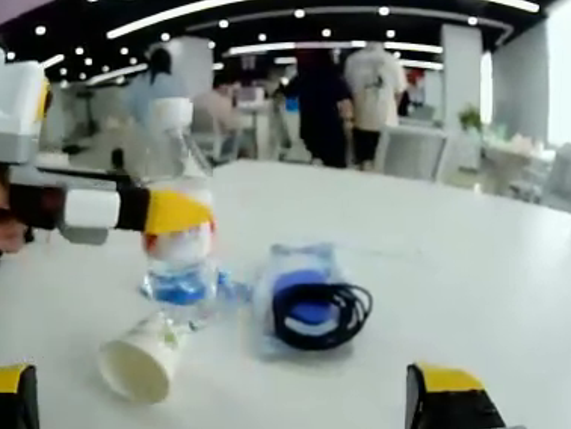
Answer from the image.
Q1. How far is pixel (168, 139) to pixel (98, 422)?
[A] 39.4 cm
[B] 24.6 cm
[C] 15.4 cm
[D] 9.6 cm
A1. [B]

Q2. How far off is pixel (74, 65) from whoever took this picture?
[A] 220.0 cm
[B] 417.6 cm
A2. [B]

Q3. what depth is pixel (59, 59) at
[A] 400.0 cm
[B] 648.7 cm
[C] 246.7 cm
A3. [A]

Q4. What's the depth of pixel (98, 422) in this frame?
[A] 8.3 cm
[B] 12.9 cm
[C] 19.9 cm
[D] 5.4 cm
A4. [C]

Q5. Could you estimate how far pixel (447, 266) is from the camera?
[A] 33.7 cm
[B] 23.0 cm
[C] 49.4 cm
[D] 72.3 cm
A5. [C]

